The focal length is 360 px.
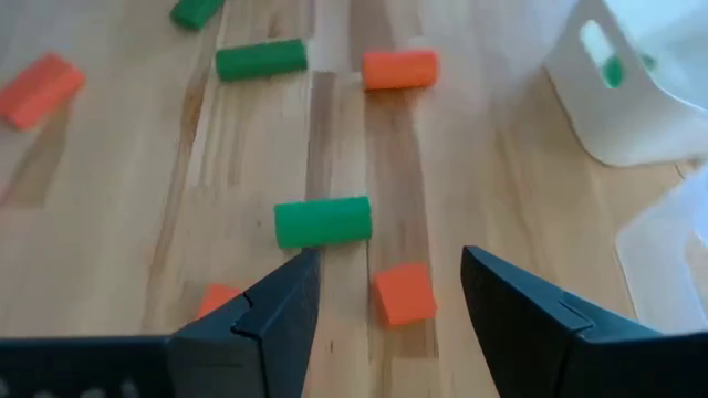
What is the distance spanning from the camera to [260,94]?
11.82 inches

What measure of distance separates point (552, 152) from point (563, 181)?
28 mm

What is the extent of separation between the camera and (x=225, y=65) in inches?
11.54

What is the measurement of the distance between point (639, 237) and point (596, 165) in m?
0.064

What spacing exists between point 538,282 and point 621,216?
0.252 metres

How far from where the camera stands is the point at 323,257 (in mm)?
245

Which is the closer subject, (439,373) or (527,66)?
(439,373)

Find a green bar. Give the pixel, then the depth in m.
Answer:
(322,222), 0.230 m

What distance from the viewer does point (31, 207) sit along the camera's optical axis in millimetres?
247

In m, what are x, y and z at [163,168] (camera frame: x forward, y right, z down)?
(0.265, -0.147, -0.024)

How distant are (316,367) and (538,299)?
0.583 ft

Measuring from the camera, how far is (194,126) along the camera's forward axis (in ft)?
0.929

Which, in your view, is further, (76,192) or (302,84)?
(302,84)

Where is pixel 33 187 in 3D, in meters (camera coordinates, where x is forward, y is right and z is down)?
(0.253, -0.233, -0.009)

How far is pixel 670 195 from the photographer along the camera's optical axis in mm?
284

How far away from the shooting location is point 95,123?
27.9 cm

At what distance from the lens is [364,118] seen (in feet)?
0.971

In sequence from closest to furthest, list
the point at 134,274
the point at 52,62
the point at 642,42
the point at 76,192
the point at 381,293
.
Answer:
the point at 381,293
the point at 134,274
the point at 76,192
the point at 52,62
the point at 642,42

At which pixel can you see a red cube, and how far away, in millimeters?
(404, 295), 209 millimeters
